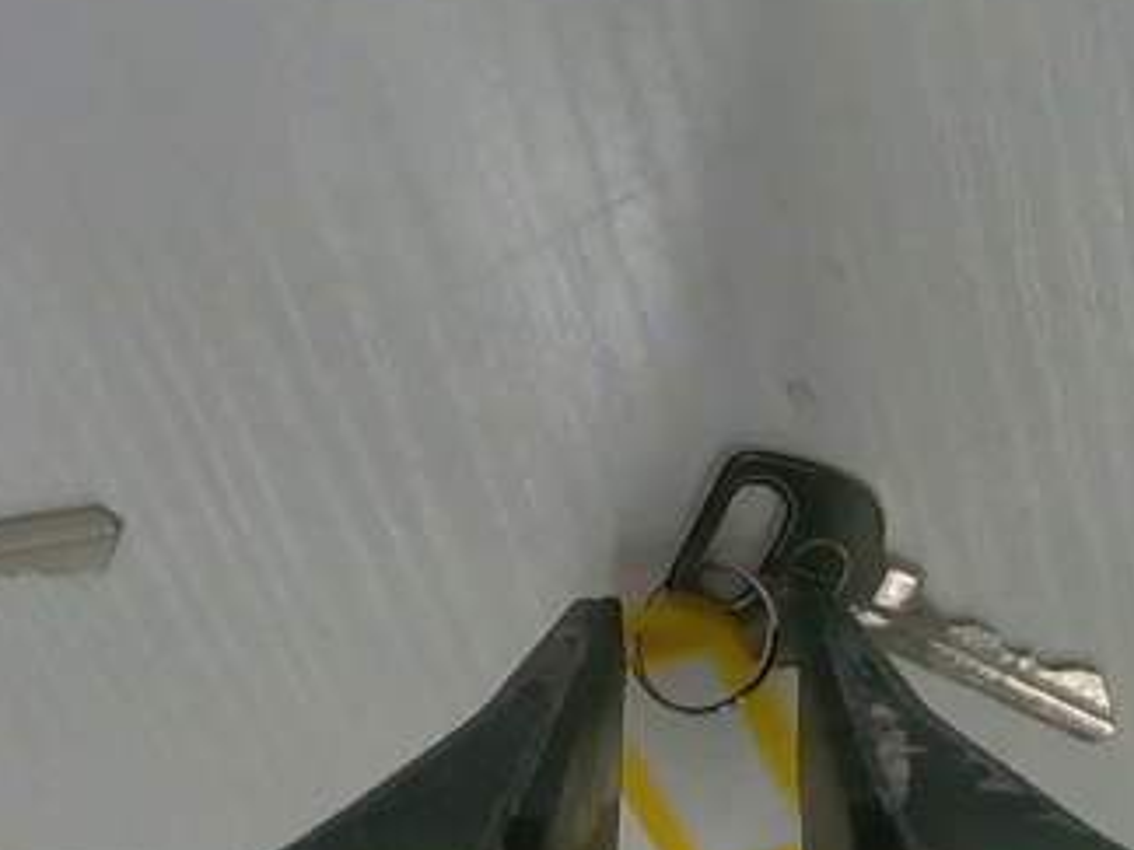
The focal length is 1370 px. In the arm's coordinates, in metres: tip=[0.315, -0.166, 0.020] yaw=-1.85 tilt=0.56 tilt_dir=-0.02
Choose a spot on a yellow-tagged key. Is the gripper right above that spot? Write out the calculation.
Yellow-tagged key: pixel (705, 806)
Where the gripper would land: (709, 607)
Offset right in the image ≈ -0.001 m
Offset up in the image ≈ -0.028 m
Image right, in the arm's axes = (cos(yaw), sin(yaw)) = (cos(-1.85), sin(-1.85)) = (-0.276, -0.961)
Image up, in the arm's axes = (-sin(yaw), cos(yaw)) = (0.961, -0.276)
Move = offset right × image right + offset up × image up = -0.001 × (-0.276, -0.961) + (-0.028) × (0.961, -0.276) = (-0.027, 0.009) m
New position = tip + move = (0.315, -0.166) + (-0.027, 0.009) = (0.288, -0.157) m
Distance to move = √((-0.027)² + 0.009²) = 0.028 m
Lined up (within 0.02 m)? 0.028 ≥ 0.02, so no
